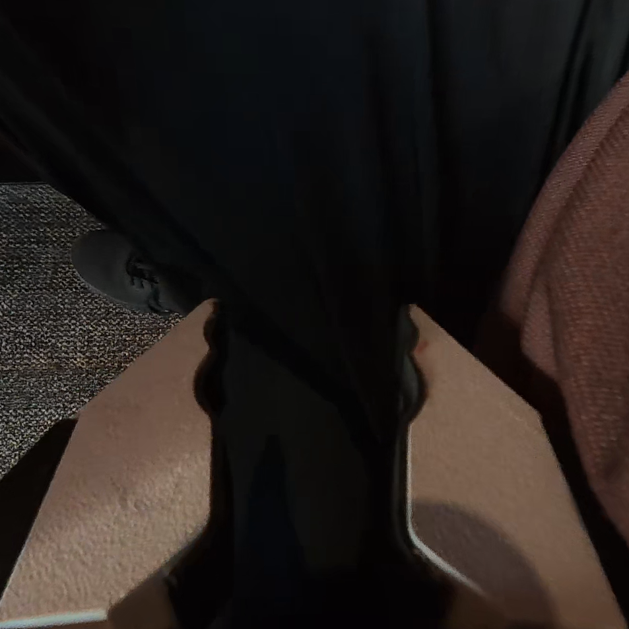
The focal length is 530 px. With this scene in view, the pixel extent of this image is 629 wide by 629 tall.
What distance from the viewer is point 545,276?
133mm

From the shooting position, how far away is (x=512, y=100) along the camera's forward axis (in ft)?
0.55

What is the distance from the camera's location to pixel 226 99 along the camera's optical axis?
17.5cm

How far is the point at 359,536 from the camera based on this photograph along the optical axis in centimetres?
15.4

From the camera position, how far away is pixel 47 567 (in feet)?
0.21

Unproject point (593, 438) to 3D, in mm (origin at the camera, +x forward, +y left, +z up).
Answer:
(89, -47, -22)

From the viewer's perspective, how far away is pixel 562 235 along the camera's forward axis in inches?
5.21

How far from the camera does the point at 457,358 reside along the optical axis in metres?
0.11

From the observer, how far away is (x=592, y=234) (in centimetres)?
11.8

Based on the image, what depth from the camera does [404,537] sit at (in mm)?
73
